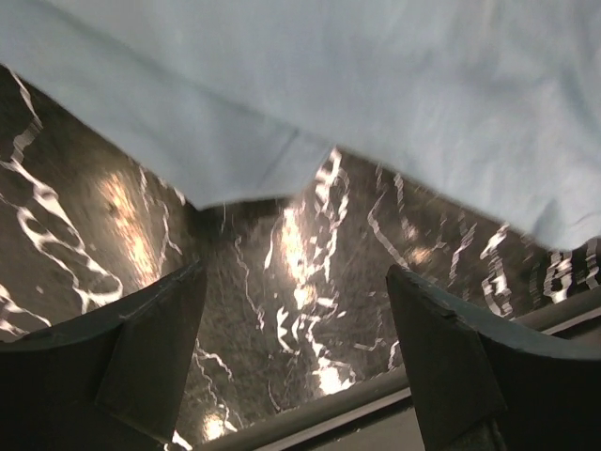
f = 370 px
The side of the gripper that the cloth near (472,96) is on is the right.
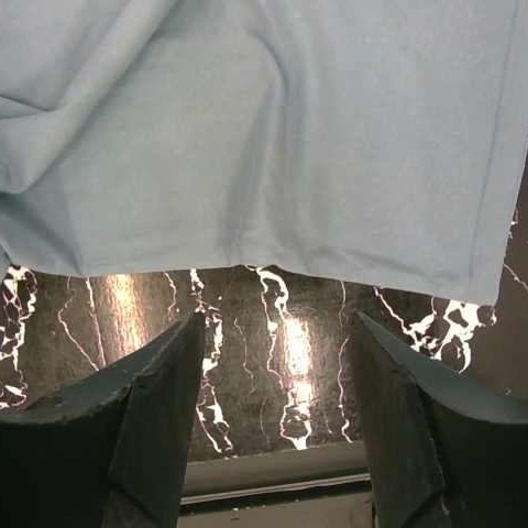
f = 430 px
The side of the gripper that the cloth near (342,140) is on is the right.
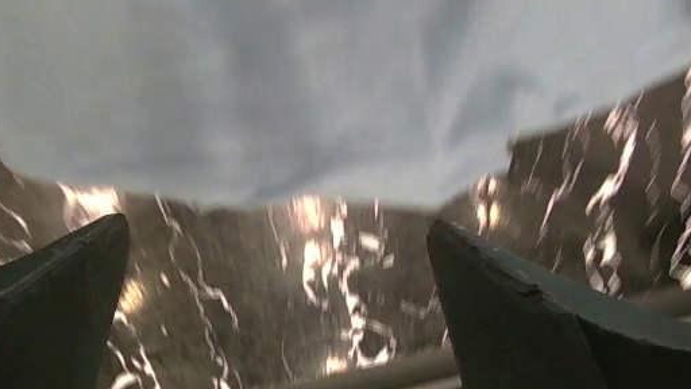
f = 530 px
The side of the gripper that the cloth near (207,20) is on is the left.
